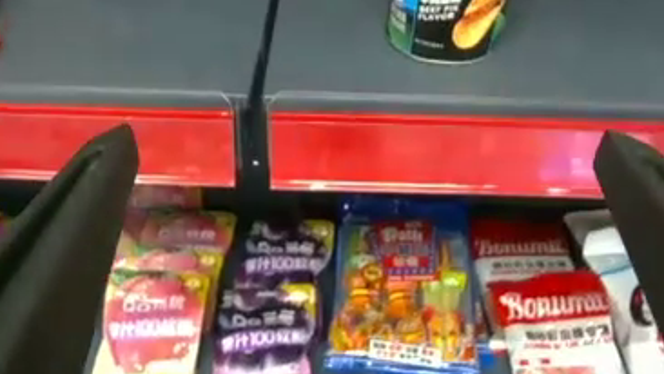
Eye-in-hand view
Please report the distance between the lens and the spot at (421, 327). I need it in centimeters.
63 cm.
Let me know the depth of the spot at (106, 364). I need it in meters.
0.62 m.
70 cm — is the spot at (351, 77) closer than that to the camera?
Yes.
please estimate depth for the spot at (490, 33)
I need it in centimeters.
33 cm.
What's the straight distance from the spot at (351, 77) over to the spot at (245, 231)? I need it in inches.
18 in.
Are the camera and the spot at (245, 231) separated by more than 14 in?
Yes.
